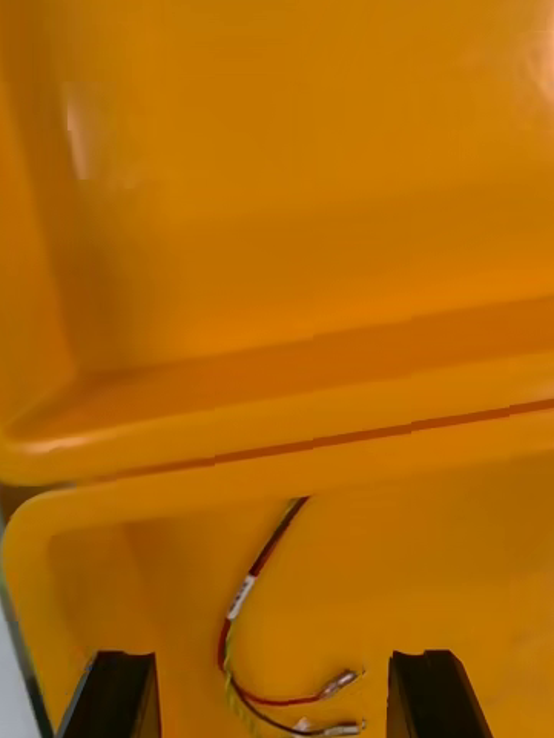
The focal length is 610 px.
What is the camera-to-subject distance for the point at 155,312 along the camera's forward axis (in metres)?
0.246

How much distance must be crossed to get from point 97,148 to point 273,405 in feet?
0.416

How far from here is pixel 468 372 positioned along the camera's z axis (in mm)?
183

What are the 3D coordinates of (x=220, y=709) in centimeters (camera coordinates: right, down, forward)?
(-2.7, 16.3, 28.6)

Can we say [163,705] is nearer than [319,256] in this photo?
No

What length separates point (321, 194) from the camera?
0.235 meters

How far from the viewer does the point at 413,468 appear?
190 mm

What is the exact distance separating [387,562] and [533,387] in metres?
0.119

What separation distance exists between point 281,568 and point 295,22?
22.1cm

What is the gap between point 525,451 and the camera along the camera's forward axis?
0.615ft

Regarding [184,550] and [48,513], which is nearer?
[48,513]

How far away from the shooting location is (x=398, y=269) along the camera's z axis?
240 millimetres

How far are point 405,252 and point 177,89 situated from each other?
0.107 metres

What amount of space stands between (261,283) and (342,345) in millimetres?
42

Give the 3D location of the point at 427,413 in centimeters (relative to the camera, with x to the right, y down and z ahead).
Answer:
(4.6, 1.4, 18.6)

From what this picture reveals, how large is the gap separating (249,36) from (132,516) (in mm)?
177

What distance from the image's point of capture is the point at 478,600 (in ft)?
0.887

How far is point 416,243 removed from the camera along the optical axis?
238 millimetres

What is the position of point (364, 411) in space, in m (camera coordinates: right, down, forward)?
(0.027, 0.013, 0.186)

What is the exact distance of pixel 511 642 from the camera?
0.901ft

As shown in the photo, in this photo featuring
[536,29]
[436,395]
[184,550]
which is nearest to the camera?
[436,395]

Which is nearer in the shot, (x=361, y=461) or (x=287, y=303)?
(x=361, y=461)

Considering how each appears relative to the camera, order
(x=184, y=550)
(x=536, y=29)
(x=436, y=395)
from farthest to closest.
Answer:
(x=184, y=550)
(x=536, y=29)
(x=436, y=395)
